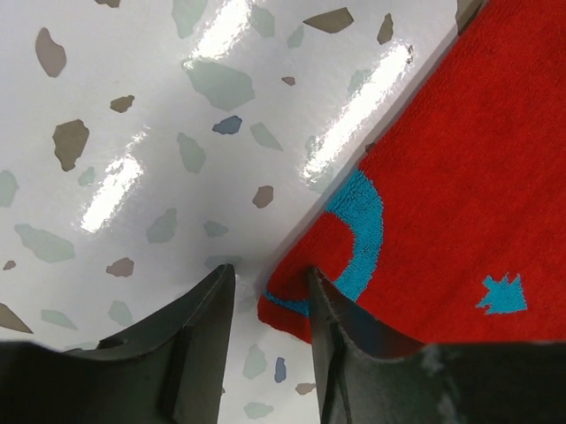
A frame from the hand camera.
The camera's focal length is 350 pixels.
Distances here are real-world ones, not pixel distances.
- distance from the spot at [391, 118] to the spot at [352, 314]: 8.9 centimeters.
- the spot at [327, 21] distance from viewpoint: 12.6 centimeters.
- measured depth of the spot at [532, 292]: 18.4 centimeters.
